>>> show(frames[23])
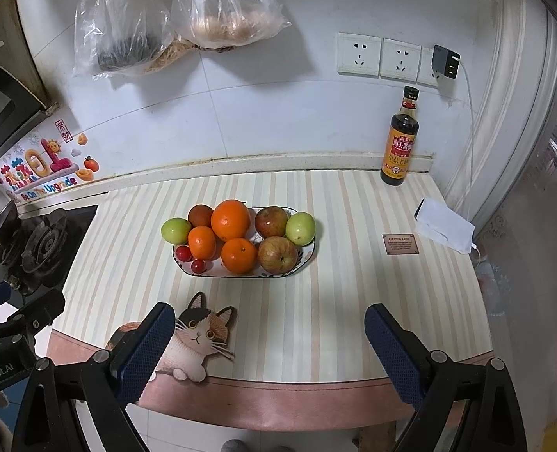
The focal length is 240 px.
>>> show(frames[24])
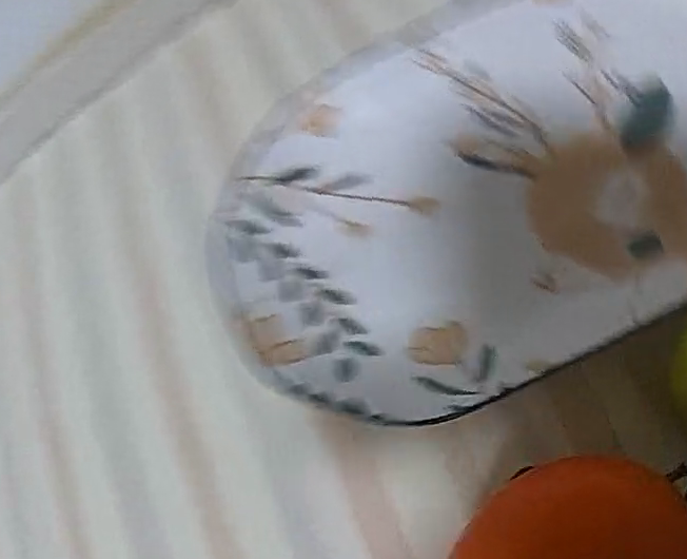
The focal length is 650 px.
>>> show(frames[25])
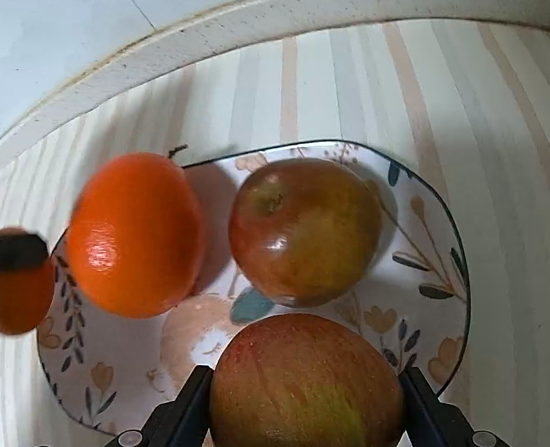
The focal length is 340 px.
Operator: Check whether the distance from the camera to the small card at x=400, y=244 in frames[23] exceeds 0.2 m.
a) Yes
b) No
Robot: a)
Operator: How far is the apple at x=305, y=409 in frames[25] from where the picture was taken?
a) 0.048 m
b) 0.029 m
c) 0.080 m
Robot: c)
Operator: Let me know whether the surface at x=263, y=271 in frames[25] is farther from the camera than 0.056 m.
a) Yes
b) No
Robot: a)
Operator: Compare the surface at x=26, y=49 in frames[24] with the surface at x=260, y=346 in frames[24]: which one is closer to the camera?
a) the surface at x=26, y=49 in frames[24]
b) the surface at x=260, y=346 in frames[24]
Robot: b)
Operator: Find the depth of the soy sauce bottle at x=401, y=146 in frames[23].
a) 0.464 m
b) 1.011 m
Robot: a)
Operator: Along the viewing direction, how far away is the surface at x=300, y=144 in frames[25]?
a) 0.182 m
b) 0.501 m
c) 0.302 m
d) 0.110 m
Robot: a)
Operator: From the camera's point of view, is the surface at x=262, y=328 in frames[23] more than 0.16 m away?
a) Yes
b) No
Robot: a)
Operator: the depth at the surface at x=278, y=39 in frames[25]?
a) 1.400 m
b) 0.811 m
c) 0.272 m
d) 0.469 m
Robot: c)
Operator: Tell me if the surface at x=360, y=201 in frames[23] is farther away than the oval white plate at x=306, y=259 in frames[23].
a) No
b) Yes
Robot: b)
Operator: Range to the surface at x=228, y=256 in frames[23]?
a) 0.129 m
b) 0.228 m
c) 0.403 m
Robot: c)
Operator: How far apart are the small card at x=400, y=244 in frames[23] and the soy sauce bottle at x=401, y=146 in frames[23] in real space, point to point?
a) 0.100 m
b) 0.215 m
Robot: b)
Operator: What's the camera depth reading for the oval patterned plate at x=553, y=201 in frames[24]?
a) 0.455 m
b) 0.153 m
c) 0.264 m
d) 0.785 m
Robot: c)
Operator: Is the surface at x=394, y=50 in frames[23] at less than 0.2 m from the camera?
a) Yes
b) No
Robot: b)
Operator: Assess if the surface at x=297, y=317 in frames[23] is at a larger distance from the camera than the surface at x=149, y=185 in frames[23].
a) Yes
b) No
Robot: b)
